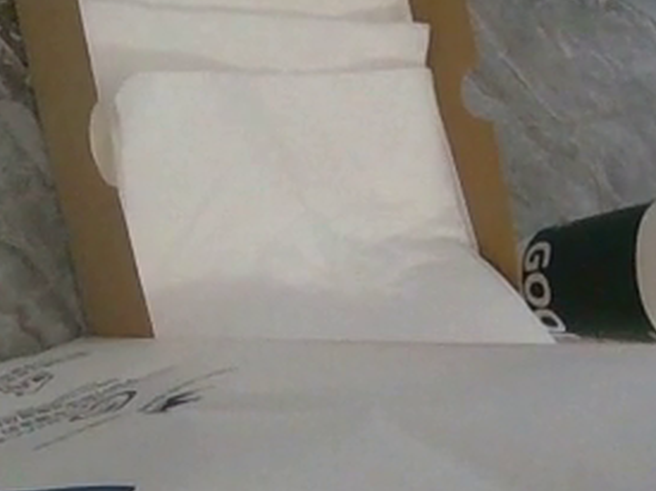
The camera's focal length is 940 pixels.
Operator: What distance separates the point at (428, 151) from the camera in cm?
Robot: ~48.3 centimeters
Operator: Which sits further from the lens, the point at (277, 244) or the point at (5, 346)?
Robot: the point at (277, 244)
Operator: Kindly provide the distance between the point at (428, 151) and the point at (234, 284). Answer in cm.
Robot: ~14.3 centimeters
Operator: Give an estimate of the distance between the point at (277, 244) and the point at (223, 117). Answer in cm.
Robot: ~6.0 centimeters
Operator: depth from camera for the point at (234, 284)
Answer in cm.
Robot: ~39.3 centimeters
Operator: Could you tell me how far apart the point at (316, 249) and the point at (5, 346) really are in cm?
Robot: ~14.1 centimeters
Operator: Tell me how far into the scene the point at (289, 265) sits, measured from the camera. Answer in cm.
Robot: ~41.4 centimeters
Operator: please estimate depth for the point at (223, 117)
Answer in cm.
Robot: ~39.8 centimeters
